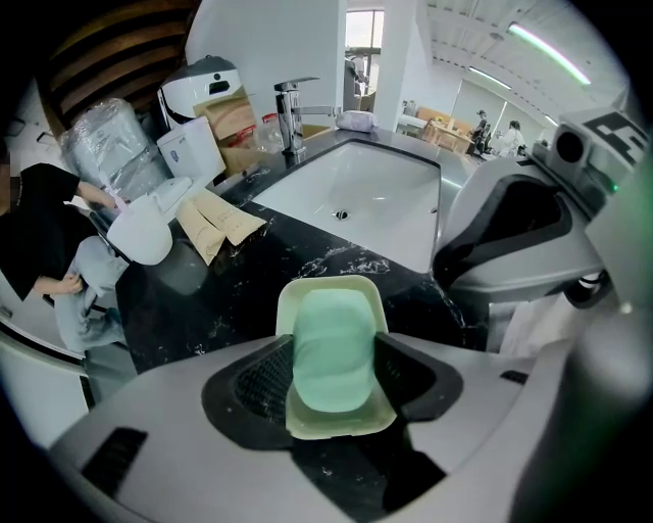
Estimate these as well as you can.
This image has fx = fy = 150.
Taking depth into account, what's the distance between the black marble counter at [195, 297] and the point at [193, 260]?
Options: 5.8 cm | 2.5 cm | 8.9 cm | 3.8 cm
5.8 cm
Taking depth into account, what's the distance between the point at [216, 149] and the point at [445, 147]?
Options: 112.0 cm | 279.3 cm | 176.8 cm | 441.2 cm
441.2 cm
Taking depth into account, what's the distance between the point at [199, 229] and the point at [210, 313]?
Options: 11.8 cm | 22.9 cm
11.8 cm
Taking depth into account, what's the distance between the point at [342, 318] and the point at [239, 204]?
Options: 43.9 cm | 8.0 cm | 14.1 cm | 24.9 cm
24.9 cm
